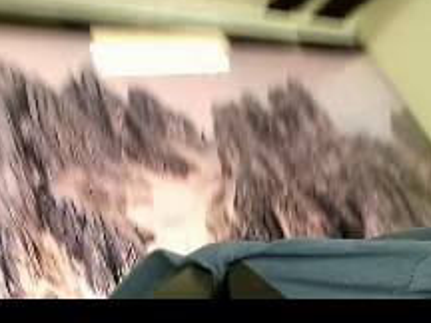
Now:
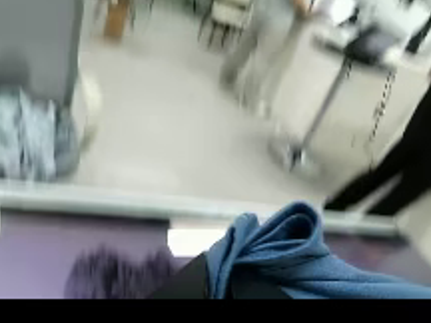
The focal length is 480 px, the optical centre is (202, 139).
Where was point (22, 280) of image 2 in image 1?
out of view
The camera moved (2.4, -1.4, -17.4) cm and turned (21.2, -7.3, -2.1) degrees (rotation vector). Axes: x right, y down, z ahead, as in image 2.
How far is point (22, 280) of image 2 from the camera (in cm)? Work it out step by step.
In image 1: out of view, so can't triangulate
Estimated depth ≈ 72.2 cm
